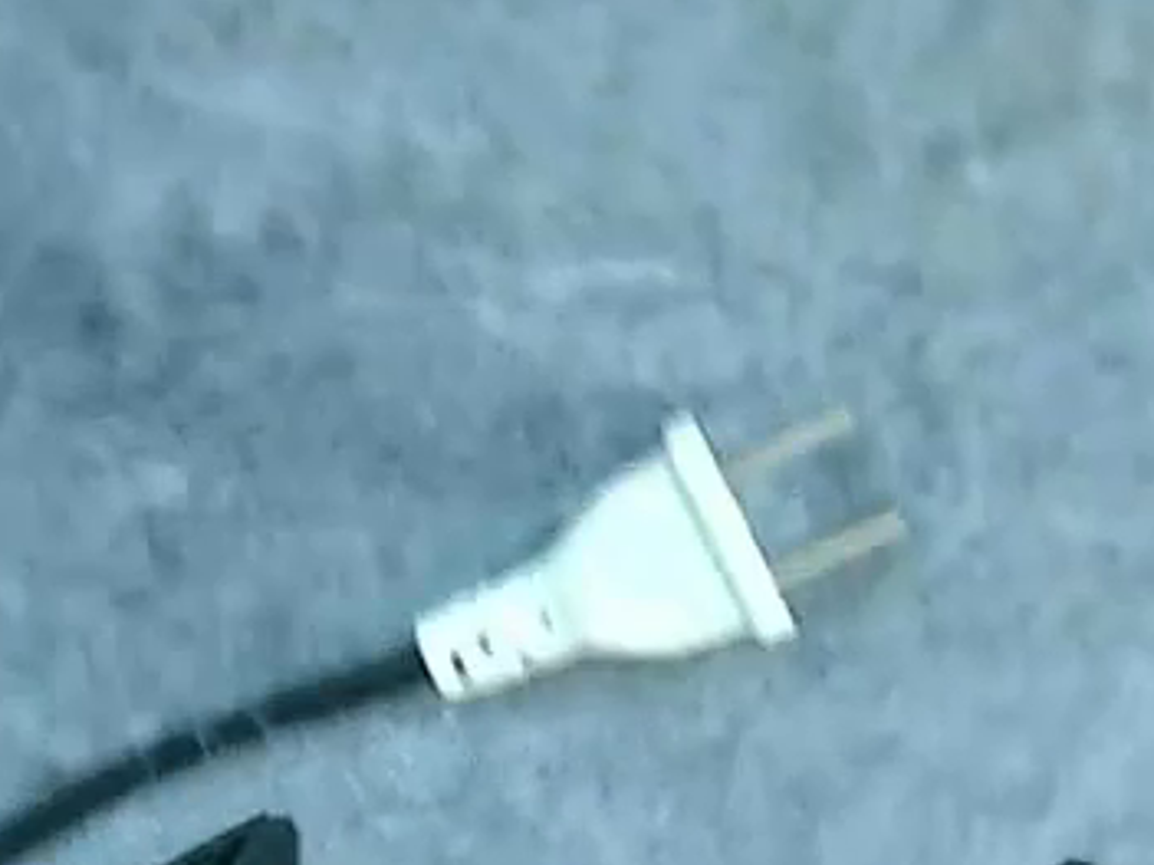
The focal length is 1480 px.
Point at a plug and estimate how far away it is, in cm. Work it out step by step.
Position in the image: (659, 573)
Edge pixels: (638, 463), (673, 660)
Span in pixels = sqrt((673 - 638)^2 + (660 - 463)^2) = 200 px
Real span: about 2.2 cm
Depth = focal length * real span / span in pixels = 1480 * 2.2 / 200 = 16.3 cm
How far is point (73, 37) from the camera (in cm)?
16.1
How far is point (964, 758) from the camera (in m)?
0.167
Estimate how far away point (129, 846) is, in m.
0.182
